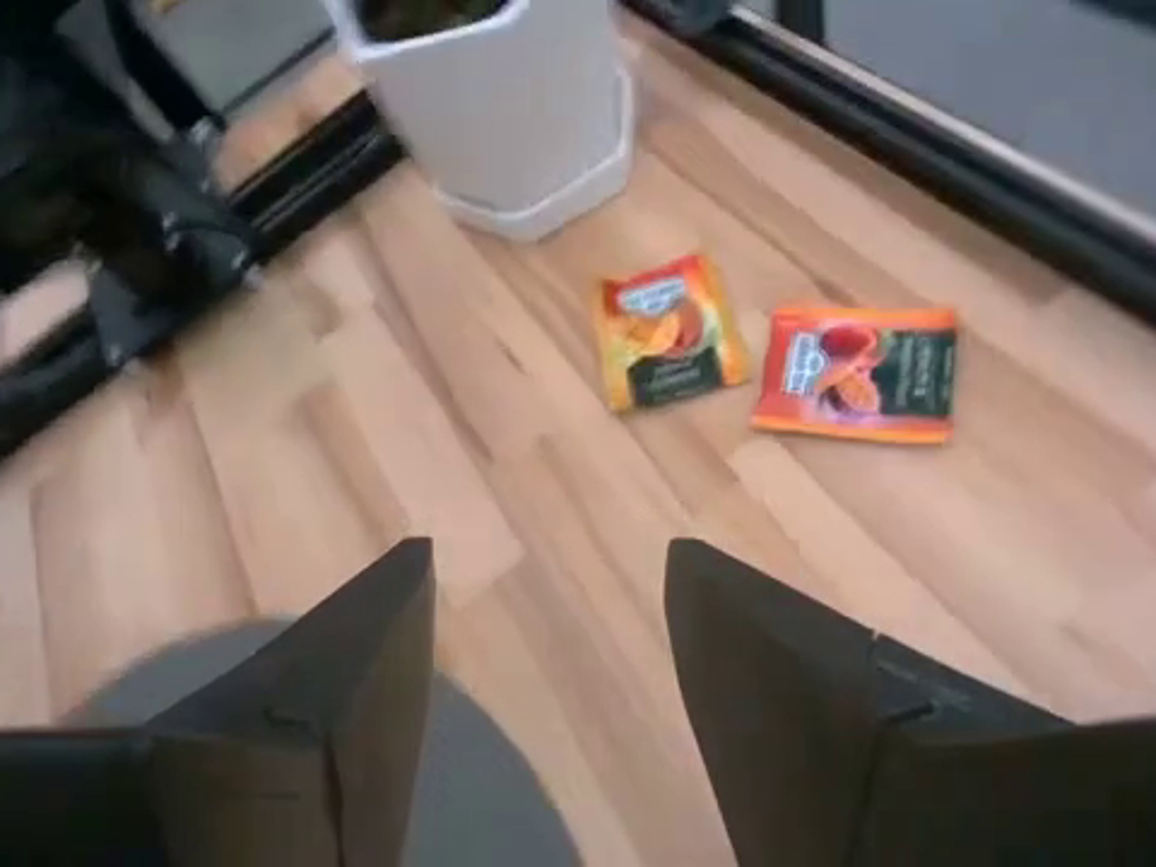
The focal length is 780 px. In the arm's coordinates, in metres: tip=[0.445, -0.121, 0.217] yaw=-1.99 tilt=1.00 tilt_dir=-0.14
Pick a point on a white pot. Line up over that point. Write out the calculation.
White pot: at (499, 92)
Spot straight below the gripper: (756, 799)
Error right in the image ≈ -0.049 m
Error up in the image ≈ 0.291 m
Image right, in the arm's axes = (cos(yaw), sin(yaw)) = (cos(-1.99), sin(-1.99)) = (-0.407, -0.913)
Image up, in the arm's axes = (-sin(yaw), cos(yaw)) = (0.913, -0.407)
Move = error right × image right + error up × image up = -0.049 × (-0.407, -0.913) + 0.291 × (0.913, -0.407) = (0.286, -0.074) m
Goal = tip + move = (0.445, -0.121) + (0.286, -0.074) = (0.731, -0.195) m
Length of the move = √(0.286² + (-0.074)²) = 0.295 m
Lined up already (within 0.02 m)? 0.295 ≥ 0.02, so no
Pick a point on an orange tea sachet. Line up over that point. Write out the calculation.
Orange tea sachet: at (863, 362)
Spot straight below the gripper: (756, 799)
Error right in the image ≈ 0.076 m
Error up in the image ≈ 0.165 m
Image right, in the arm's axes = (cos(yaw), sin(yaw)) = (cos(-1.99), sin(-1.99)) = (-0.407, -0.913)
Image up, in the arm's axes = (-sin(yaw), cos(yaw)) = (0.913, -0.407)
Move = error right × image right + error up × image up = 0.076 × (-0.407, -0.913) + 0.165 × (0.913, -0.407) = (0.120, -0.137) m
Goal = tip + move = (0.445, -0.121) + (0.120, -0.137) = (0.565, -0.258) m
Length of the move = √(0.120² + (-0.137)²) = 0.182 m
Lined up already (within 0.02 m)? 0.182 ≥ 0.02, so no
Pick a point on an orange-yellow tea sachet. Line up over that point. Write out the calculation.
Orange-yellow tea sachet: at (670, 340)
Spot straight below the gripper: (756, 799)
Error right in the image ≈ -0.002 m
Error up in the image ≈ 0.203 m
Image right, in the arm's axes = (cos(yaw), sin(yaw)) = (cos(-1.99), sin(-1.99)) = (-0.407, -0.913)
Image up, in the arm's axes = (-sin(yaw), cos(yaw)) = (0.913, -0.407)
Move = error right × image right + error up × image up = -0.002 × (-0.407, -0.913) + 0.203 × (0.913, -0.407) = (0.186, -0.081) m
Goal = tip + move = (0.445, -0.121) + (0.186, -0.081) = (0.631, -0.202) m
Length of the move = √(0.186² + (-0.081)²) = 0.203 m
Lined up already (within 0.02 m)? 0.203 ≥ 0.02, so no
